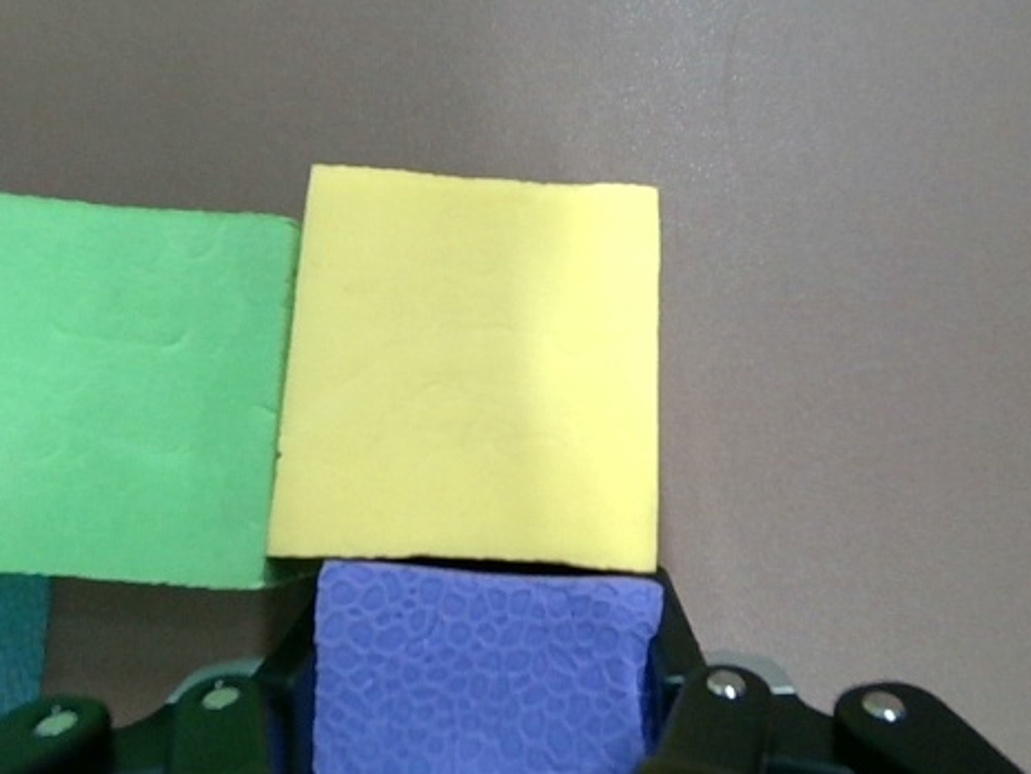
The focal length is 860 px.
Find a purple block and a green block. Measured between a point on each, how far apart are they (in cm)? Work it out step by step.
Purple block: pixel (477, 699), depth ~ 12.4 cm
Green block: pixel (85, 413), depth ~ 12.7 cm
Offset in the image plane ~ 7.2 cm
Depth offset = 12.7 - 12.4 = 0.3 cm
Distance = sqrt(offset in the image plane**2 + depth offset**2) = sqrt(7.2**2 + 0.3**2) = 7.2 cm
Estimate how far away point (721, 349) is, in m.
0.20
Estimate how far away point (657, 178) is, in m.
0.21
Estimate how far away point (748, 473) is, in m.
0.20
